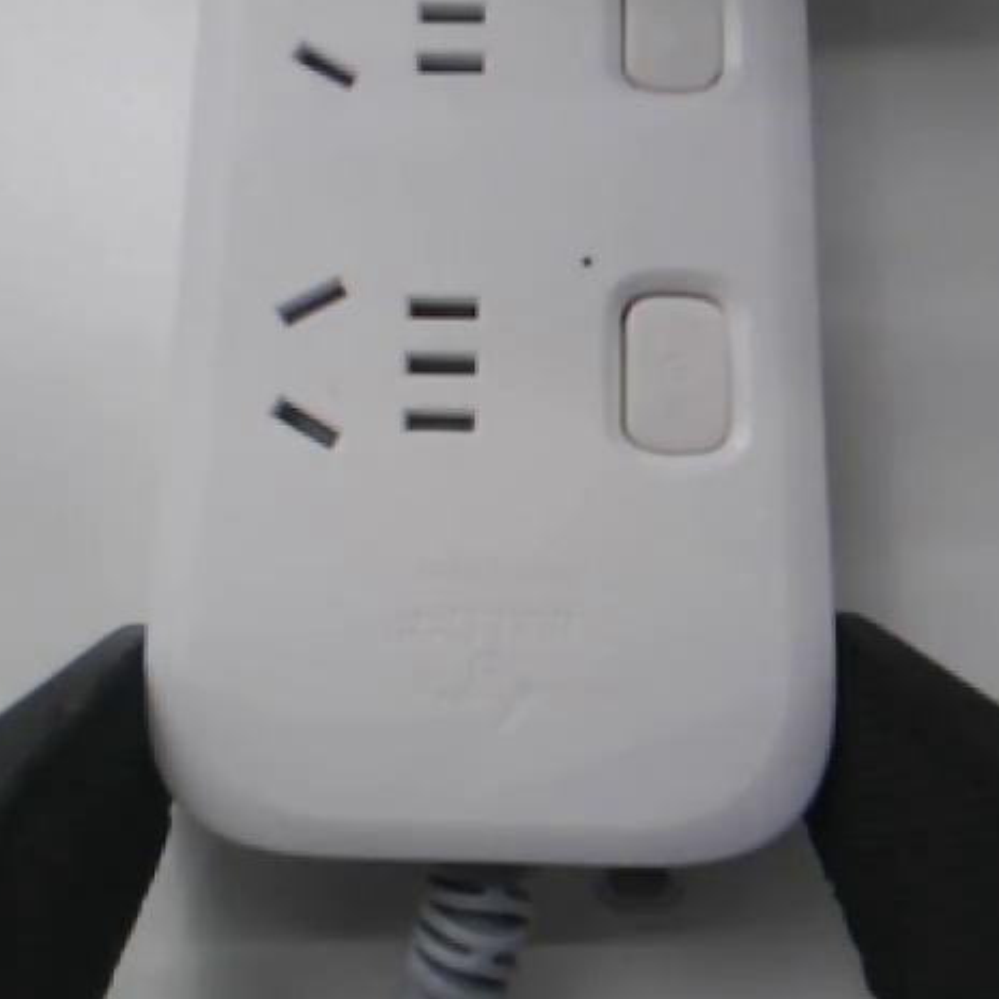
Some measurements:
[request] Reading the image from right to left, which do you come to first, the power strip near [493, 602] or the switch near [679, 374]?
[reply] the switch
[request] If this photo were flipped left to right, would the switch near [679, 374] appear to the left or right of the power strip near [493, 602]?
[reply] left
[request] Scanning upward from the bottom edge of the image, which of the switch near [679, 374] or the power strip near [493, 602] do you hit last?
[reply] the switch
